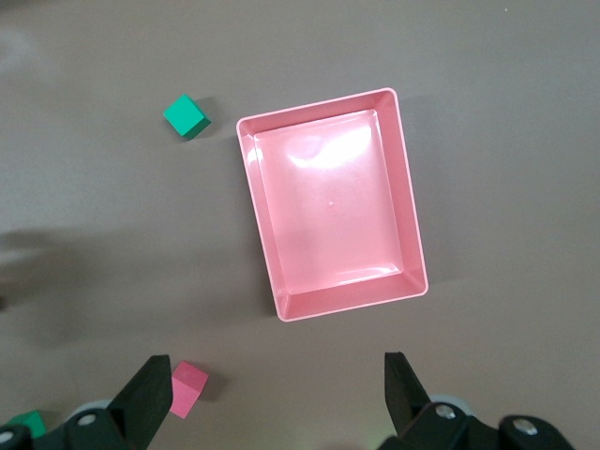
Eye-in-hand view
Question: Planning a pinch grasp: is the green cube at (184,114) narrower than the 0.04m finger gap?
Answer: no

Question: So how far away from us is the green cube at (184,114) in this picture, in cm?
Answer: about 58.1cm

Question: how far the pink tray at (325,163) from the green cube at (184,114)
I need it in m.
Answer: about 0.248m

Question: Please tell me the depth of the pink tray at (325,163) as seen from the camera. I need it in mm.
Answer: about 638mm

